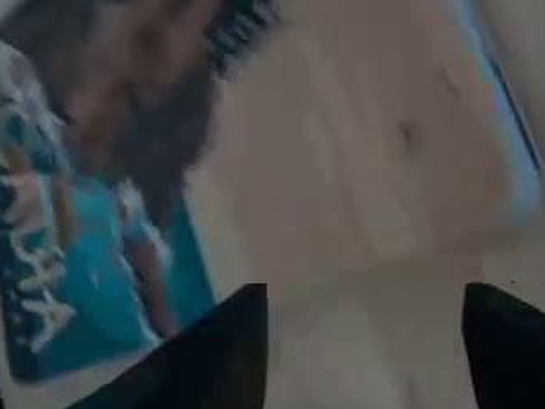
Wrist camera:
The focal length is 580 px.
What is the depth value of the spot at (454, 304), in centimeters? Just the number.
18.7
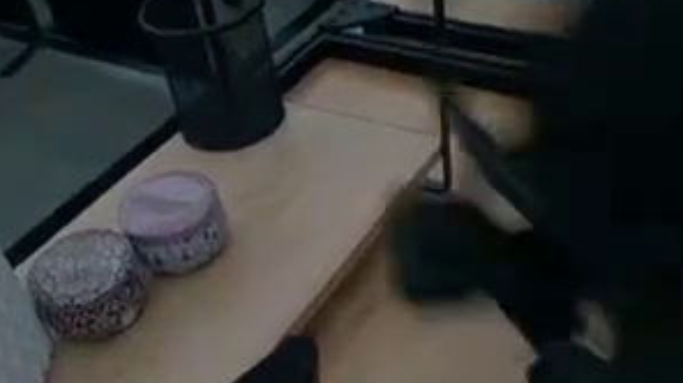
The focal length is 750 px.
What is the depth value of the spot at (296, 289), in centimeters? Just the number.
43.7
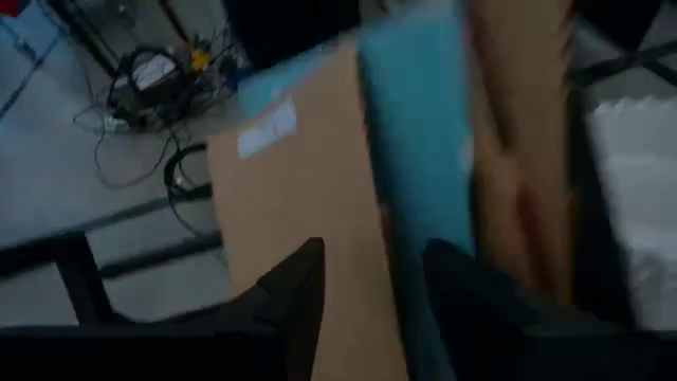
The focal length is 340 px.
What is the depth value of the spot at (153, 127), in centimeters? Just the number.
213.1
